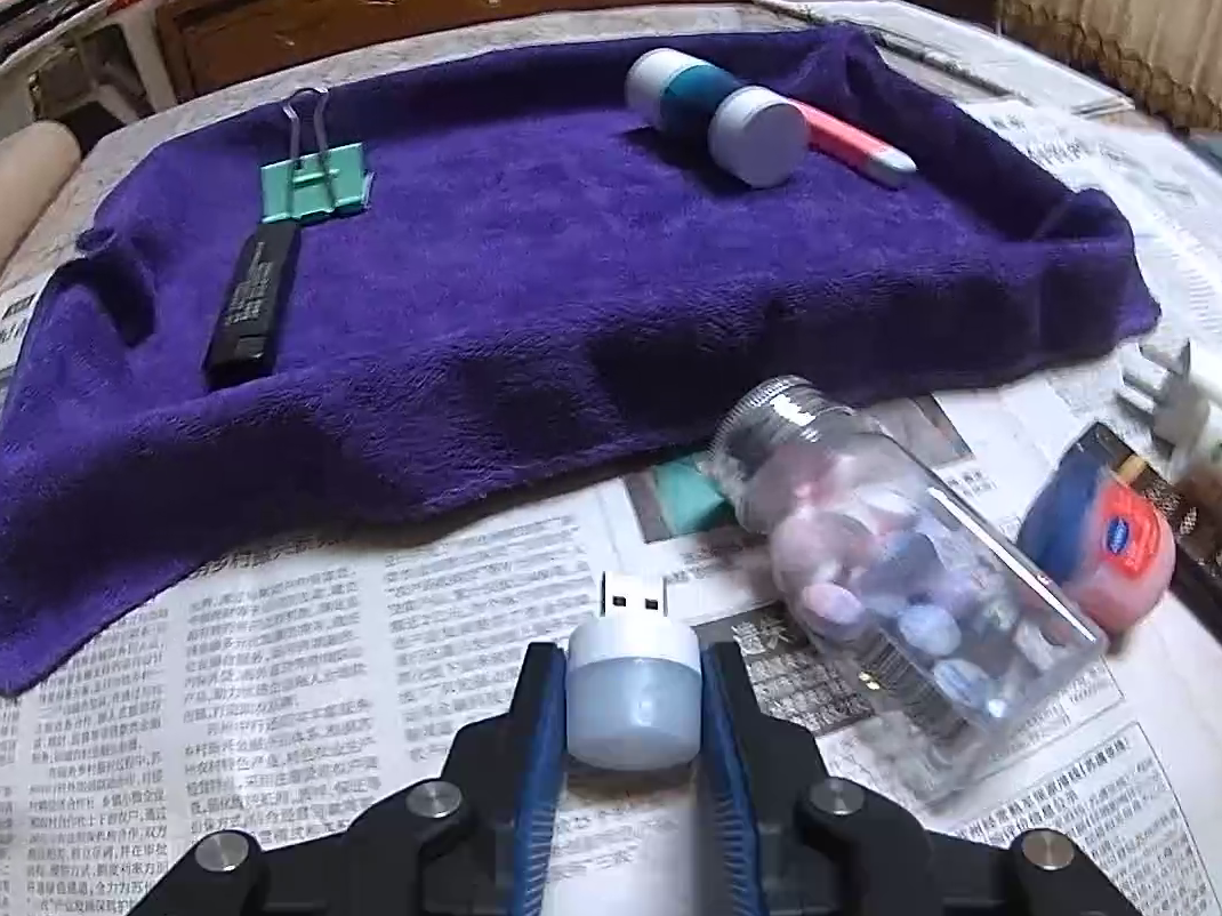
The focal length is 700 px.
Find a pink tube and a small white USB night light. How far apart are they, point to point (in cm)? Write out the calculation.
Pink tube: pixel (854, 146), depth ~ 24.7 cm
Small white USB night light: pixel (634, 700), depth ~ 10.5 cm
Offset in the image plane ~ 19.1 cm
Depth offset = 24.7 - 10.5 = 14.2 cm
Distance = sqrt(offset in the image plane**2 + depth offset**2) = sqrt(19.1**2 + 14.2**2) = 23.8 cm
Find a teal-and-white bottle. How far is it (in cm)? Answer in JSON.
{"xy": [717, 112], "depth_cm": 22.1}
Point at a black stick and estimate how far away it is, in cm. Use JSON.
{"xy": [255, 306], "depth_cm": 18.1}
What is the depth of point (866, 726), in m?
0.12
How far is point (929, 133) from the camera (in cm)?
24.5
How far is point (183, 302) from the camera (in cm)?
20.5
